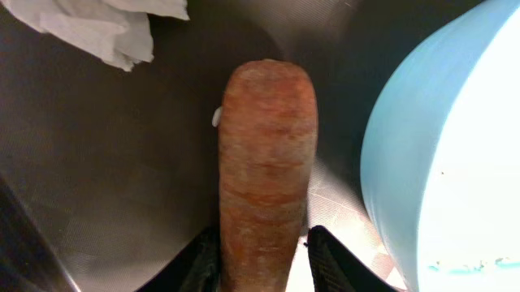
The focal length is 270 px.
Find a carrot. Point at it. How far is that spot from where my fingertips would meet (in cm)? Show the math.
Where the fingertips would meet: at (259, 239), depth ≈ 9.5 cm
Carrot: at (268, 126), depth ≈ 6.5 cm
Ahead = object depth - fingertip depth = 6.5 - 9.5 = -3.0 cm
Right of the fingertips ≈ 0.3 cm
Down from the fingertips ≈ -3.9 cm
Distance = sqrt(ahead^2 + right^2 + down^2) = sqrt((-3.0)^2 + 0.3^2 + (-3.9)^2) = 4.9 cm
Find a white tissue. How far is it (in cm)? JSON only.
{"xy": [103, 25], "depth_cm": 5.9}
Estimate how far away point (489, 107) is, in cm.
8.8
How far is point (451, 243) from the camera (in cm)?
9.8
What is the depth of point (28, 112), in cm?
7.6
